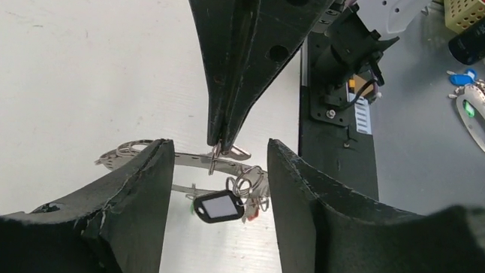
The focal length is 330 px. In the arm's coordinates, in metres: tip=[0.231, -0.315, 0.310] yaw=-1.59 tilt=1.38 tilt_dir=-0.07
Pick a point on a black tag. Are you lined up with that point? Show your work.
Black tag: pixel (218, 207)
Going straight down, the gripper lands at: (160, 232)
Offset right in the image ≈ 0.023 m
Offset up in the image ≈ -0.008 m (measured in the arm's xy plane; from this camera angle, the point appears above the landing spot)
Image right, in the arm's axes = (cos(yaw), sin(yaw)) = (cos(-1.59), sin(-1.59)) = (-0.019, -1.000)
Image up, in the arm's axes = (-sin(yaw), cos(yaw)) = (1.000, -0.019)
Move = offset right × image right + offset up × image up = 0.023 × (-0.019, -1.000) + (-0.008) × (1.000, -0.019) = (-0.008, -0.023) m
Goal = tip + move = (0.231, -0.315) + (-0.008, -0.023) = (0.223, -0.338) m
Distance to move = √((-0.008)² + (-0.023)²) = 0.024 m
Lined up (within 0.02 m)? 0.024 ≥ 0.02, so no
